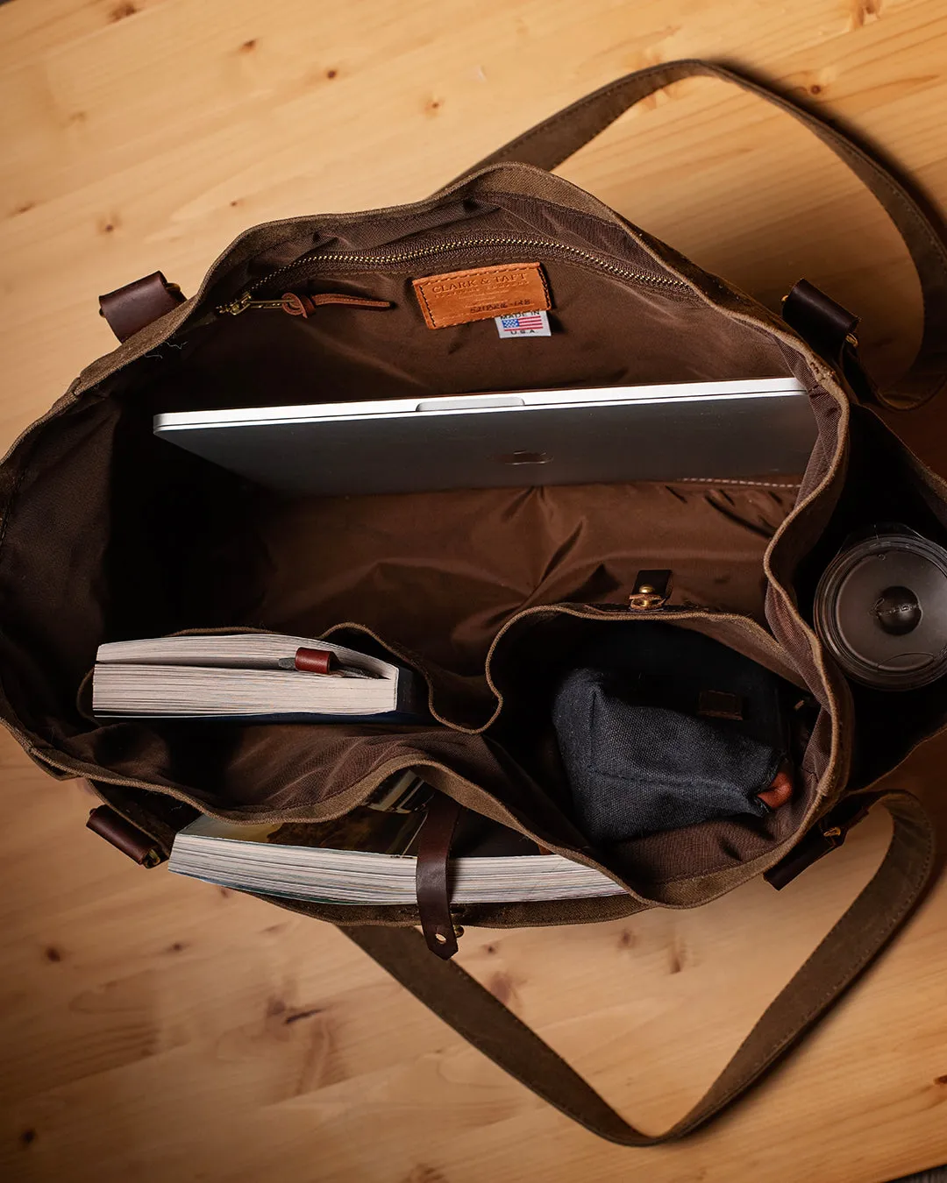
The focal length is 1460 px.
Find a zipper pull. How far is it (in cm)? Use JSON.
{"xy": [300, 301], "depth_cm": 65.8}
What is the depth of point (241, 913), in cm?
83.4
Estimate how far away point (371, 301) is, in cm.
66.7
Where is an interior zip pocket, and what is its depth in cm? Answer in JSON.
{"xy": [433, 252], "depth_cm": 63.5}
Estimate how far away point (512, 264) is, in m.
0.642
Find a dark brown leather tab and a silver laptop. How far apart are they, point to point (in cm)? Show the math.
Dark brown leather tab: at (437, 875), depth ≈ 63.4 cm
Silver laptop: at (509, 439), depth ≈ 67.9 cm
Gap in the image plane ≈ 19.7 cm
Depth gap = 67.9 - 63.4 = 4.5 cm
Distance = √(gap in the image plane² + depth gap²) = √(19.7² + 4.5²) = 20.2 cm
